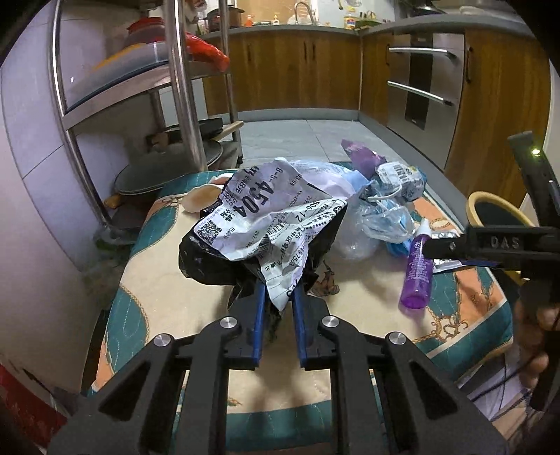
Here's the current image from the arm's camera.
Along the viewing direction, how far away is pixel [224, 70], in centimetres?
49.0 cm
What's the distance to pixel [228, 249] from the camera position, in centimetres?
11.6 cm
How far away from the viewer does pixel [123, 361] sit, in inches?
5.6 in
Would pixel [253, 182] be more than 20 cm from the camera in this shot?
Nope
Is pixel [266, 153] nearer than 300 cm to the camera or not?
Yep
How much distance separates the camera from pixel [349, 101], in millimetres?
1399 mm
